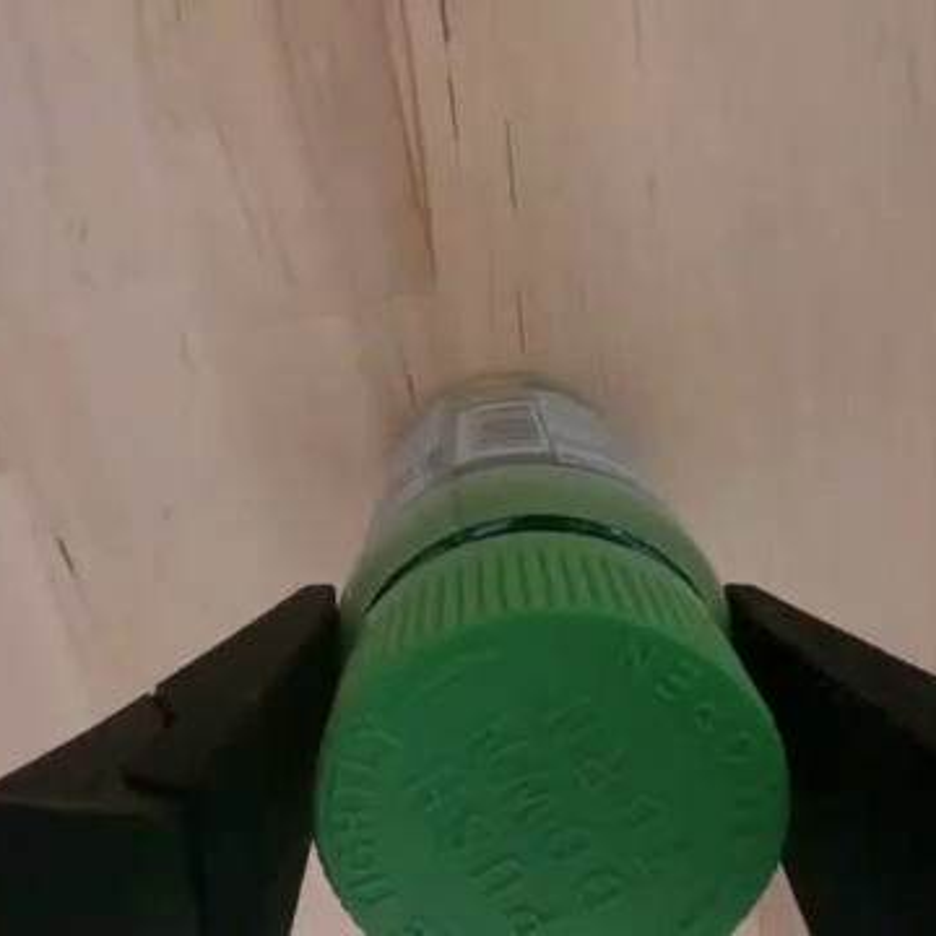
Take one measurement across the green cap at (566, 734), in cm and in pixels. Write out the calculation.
Real span ≈ 4.2 cm
Edges: (328, 734), (776, 734)
Span in the image = 776 - 328 = 448 px
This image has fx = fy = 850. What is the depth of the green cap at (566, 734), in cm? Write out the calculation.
Distance from the camera = focal length · real span / span in the image = 850 · 4.2 / 448 = 8.0 cm
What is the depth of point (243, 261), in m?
0.16
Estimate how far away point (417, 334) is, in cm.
16.1
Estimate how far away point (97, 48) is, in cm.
14.8
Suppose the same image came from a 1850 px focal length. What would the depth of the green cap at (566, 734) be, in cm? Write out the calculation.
Distance from the camera = focal length · real span / span in the image = 1850 · 4.2 / 448 = 17.3 cm
